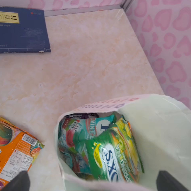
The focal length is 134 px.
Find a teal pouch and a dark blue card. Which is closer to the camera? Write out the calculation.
Teal pouch: pixel (78, 140), depth: about 27.9 cm
Dark blue card: pixel (12, 29), depth: about 39.6 cm
Depths: 27.9 < 39.6
Closer to the camera: teal pouch
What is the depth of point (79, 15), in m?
0.52
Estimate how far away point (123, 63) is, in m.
0.54
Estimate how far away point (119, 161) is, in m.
0.24
